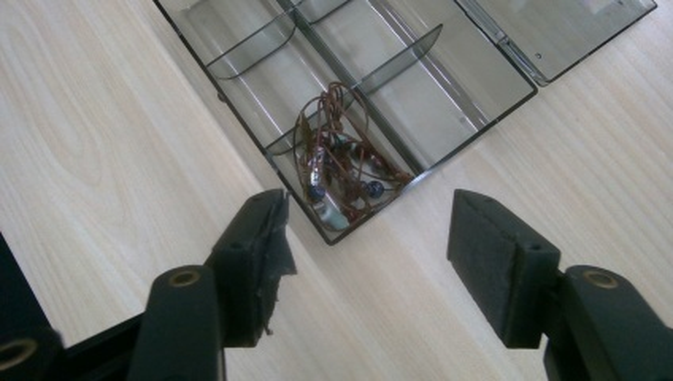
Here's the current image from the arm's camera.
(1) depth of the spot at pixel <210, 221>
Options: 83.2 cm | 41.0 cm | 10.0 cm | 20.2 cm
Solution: 20.2 cm
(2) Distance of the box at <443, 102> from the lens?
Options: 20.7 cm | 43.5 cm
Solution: 20.7 cm
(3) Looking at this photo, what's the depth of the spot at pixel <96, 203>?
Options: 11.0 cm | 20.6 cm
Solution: 20.6 cm
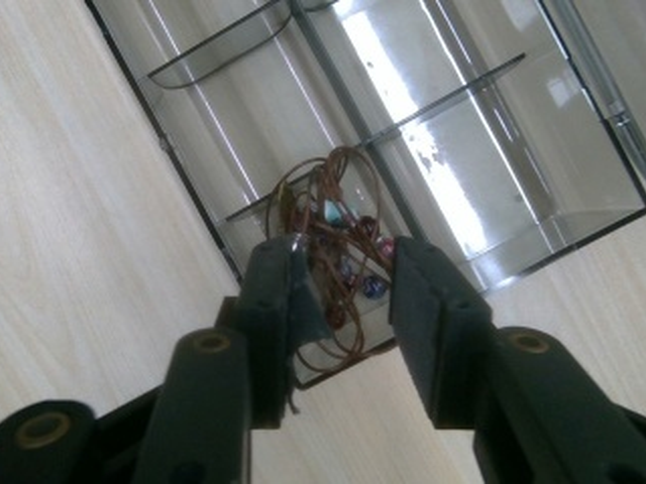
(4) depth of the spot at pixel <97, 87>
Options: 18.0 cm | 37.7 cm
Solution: 18.0 cm
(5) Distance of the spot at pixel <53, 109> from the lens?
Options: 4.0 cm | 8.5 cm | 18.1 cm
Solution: 18.1 cm
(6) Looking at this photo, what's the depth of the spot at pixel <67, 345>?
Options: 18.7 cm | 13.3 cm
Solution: 18.7 cm
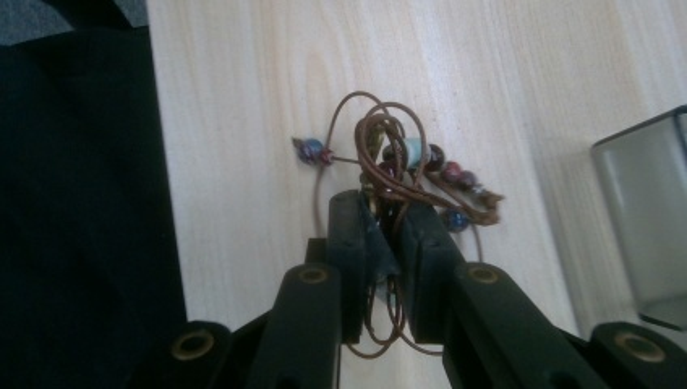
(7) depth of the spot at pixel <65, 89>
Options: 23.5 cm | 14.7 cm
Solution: 14.7 cm
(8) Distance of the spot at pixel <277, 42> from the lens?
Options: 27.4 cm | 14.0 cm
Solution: 14.0 cm
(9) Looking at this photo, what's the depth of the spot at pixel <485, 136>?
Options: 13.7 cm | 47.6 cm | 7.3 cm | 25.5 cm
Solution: 13.7 cm
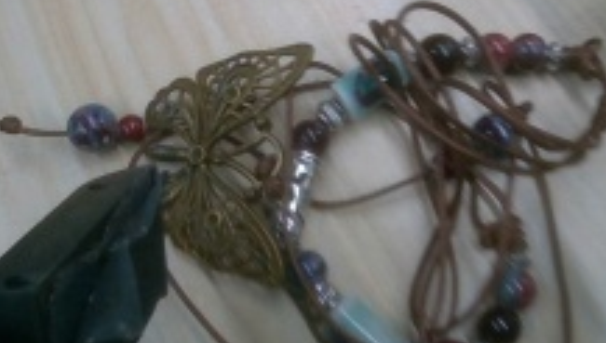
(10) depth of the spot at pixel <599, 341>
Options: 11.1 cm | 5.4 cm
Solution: 11.1 cm
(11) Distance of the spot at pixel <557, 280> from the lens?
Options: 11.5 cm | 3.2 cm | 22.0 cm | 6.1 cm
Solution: 11.5 cm
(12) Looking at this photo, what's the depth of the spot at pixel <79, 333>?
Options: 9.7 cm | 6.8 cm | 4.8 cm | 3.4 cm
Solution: 6.8 cm
